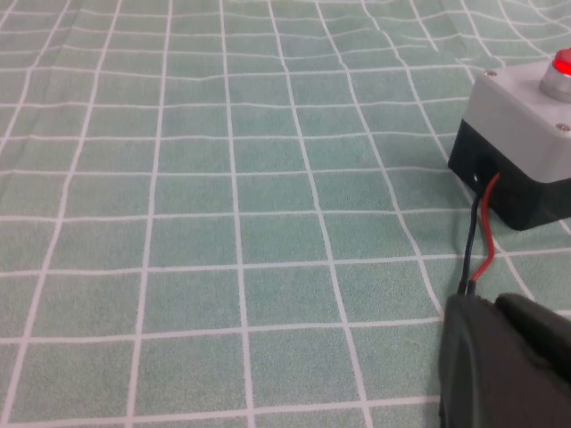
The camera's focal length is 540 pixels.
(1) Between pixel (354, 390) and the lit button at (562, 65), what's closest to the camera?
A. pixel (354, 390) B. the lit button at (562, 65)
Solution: A.
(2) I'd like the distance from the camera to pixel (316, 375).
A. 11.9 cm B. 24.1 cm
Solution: B.
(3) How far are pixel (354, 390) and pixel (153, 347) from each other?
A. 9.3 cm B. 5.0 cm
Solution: A.
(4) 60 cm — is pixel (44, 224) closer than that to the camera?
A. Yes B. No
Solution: A.
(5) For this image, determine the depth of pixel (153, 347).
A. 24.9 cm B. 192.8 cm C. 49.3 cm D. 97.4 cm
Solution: A.
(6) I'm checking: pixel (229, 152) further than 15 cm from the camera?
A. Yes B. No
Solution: A.
